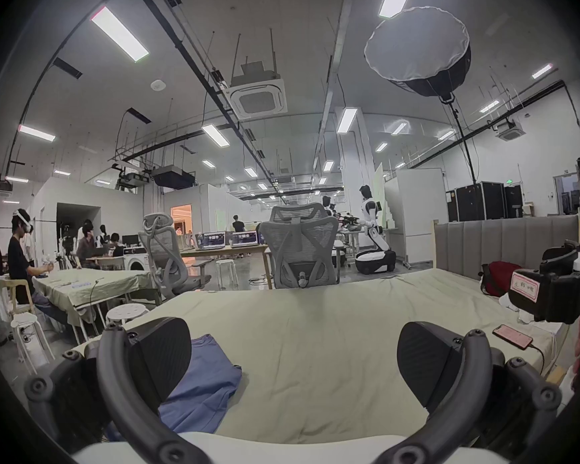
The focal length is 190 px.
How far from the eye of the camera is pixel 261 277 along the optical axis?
3.695 metres

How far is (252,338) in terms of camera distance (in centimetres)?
65.2

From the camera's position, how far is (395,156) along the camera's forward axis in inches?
256.50

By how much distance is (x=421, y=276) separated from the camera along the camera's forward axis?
108.2cm

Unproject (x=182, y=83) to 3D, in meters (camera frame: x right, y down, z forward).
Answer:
(-2.874, -3.929, 3.466)

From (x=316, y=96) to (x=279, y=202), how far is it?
443.6cm

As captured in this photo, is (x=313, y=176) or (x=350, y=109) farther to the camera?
(x=313, y=176)

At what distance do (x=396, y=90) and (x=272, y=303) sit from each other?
683.3 centimetres

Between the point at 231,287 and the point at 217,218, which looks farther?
the point at 217,218

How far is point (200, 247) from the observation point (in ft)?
7.569

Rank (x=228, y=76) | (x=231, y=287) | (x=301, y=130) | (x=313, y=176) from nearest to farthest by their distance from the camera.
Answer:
(x=231, y=287)
(x=228, y=76)
(x=301, y=130)
(x=313, y=176)

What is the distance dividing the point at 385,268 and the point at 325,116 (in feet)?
14.776

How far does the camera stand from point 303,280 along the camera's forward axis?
1279 mm

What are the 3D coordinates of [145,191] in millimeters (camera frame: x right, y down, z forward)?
(-5902, -1646, 6220)

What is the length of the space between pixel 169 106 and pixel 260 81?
3.919 meters

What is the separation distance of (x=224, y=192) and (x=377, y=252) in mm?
6611

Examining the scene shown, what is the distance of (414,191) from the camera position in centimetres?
289.0

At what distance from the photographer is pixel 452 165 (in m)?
5.216

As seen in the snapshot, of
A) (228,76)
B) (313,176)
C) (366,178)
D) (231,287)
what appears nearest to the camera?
(231,287)

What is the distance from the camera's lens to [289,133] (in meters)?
6.841

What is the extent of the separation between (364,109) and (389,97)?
1.084 m

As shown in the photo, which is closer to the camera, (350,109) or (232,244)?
(232,244)

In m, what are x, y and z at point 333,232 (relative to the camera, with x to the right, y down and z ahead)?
(0.282, 0.006, 1.221)
